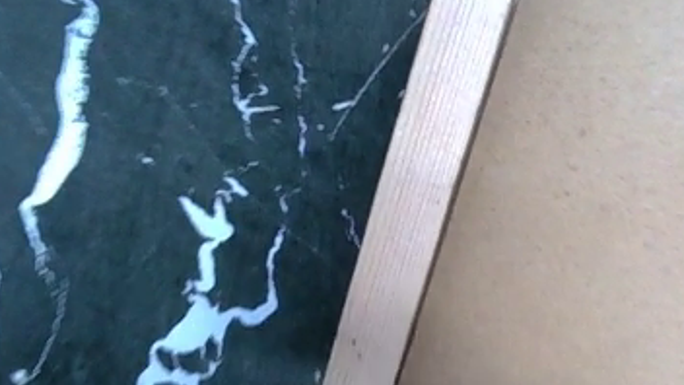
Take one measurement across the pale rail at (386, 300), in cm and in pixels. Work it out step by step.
True size ≈ 1.5 cm
Edge pixels: (348, 289), (418, 309)
Size in pixels = √((418 − 348)² + (309 − 289)²) = 73 px
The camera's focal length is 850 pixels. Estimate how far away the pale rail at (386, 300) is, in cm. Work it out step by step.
Distance from the camera = focal length × true size ÷ size in pixels = 850 × 1.5 ÷ 73 = 17.5 cm
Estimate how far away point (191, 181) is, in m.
0.191
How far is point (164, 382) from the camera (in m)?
0.206
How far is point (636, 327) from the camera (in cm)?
18.5
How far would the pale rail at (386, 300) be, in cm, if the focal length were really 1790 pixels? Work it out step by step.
Distance from the camera = focal length × true size ÷ size in pixels = 1790 × 1.5 ÷ 73 = 36.8 cm
